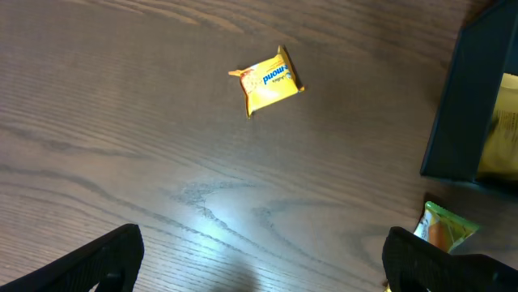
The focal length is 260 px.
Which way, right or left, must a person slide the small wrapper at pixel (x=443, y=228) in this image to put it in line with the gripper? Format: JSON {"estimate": "left"}
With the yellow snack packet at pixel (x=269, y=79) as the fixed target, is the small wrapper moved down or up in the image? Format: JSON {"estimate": "up"}
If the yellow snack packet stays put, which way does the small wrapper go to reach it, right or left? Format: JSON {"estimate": "left"}
